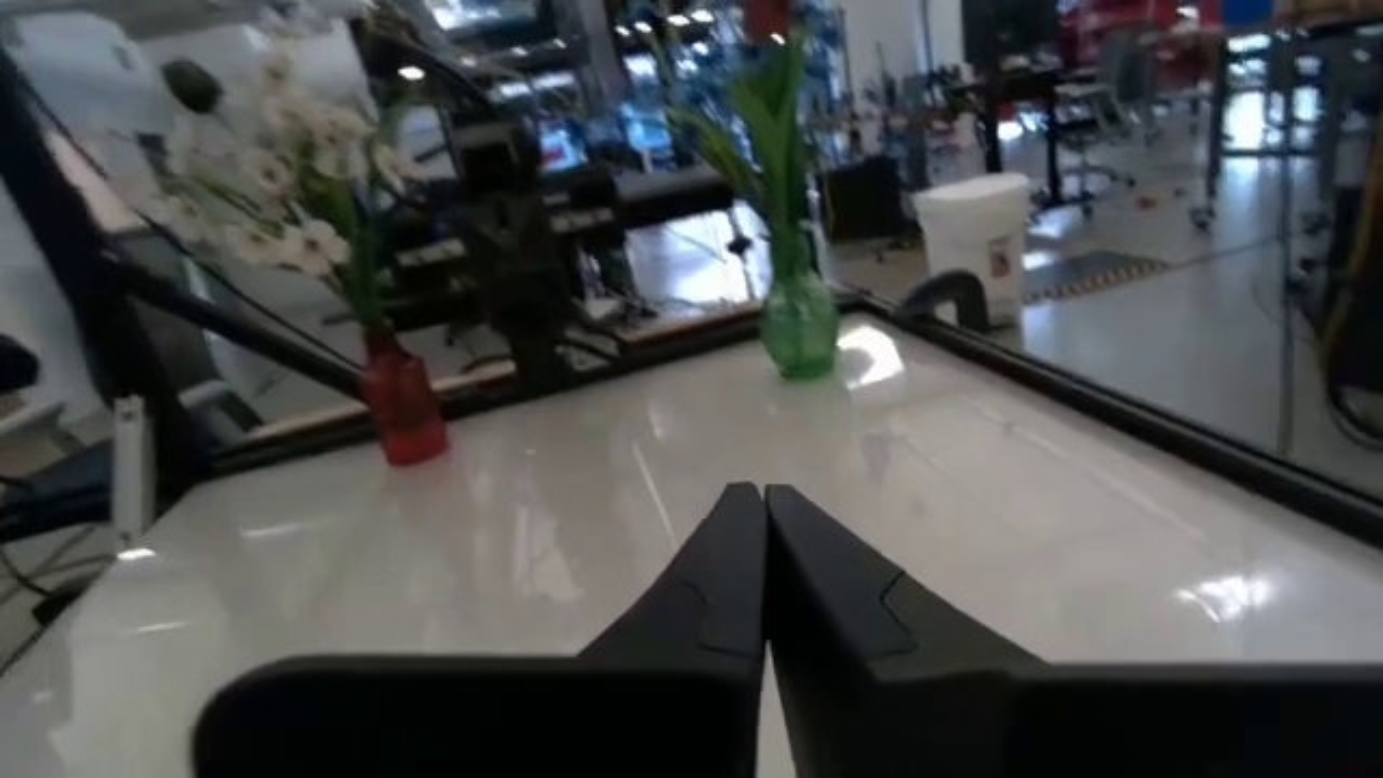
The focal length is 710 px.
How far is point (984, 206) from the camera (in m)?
2.809
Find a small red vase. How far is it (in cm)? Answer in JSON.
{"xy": [405, 411], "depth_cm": 62.4}
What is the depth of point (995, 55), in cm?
427.9
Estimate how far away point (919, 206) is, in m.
2.982
